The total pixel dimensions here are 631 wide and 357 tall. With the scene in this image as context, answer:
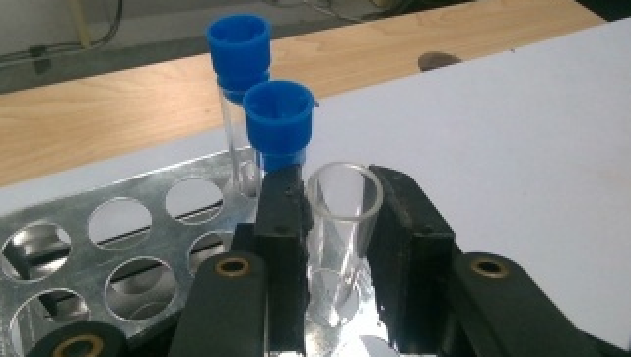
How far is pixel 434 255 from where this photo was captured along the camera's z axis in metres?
0.079

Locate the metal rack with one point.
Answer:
[70,255]

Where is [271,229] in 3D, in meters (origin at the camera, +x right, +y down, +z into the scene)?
(-0.009, 0.010, 0.080)

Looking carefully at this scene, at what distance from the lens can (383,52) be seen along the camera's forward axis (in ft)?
1.266

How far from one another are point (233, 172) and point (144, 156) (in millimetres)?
125

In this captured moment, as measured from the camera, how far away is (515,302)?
65 millimetres

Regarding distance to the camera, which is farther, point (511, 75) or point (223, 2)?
point (223, 2)

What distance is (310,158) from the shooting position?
0.848 ft

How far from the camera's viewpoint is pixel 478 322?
0.205 ft

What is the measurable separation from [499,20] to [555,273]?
1.034 feet

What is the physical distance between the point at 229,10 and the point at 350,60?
1.420m

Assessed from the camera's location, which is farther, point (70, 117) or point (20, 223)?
point (70, 117)

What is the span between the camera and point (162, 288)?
0.102 metres

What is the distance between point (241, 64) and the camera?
0.345 ft

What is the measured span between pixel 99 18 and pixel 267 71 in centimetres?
164.3

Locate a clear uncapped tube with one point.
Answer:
[344,217]

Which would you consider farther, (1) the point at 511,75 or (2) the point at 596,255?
(1) the point at 511,75

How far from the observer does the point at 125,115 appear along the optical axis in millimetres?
285

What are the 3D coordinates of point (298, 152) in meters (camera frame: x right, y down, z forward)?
(-0.004, -0.005, 0.088)
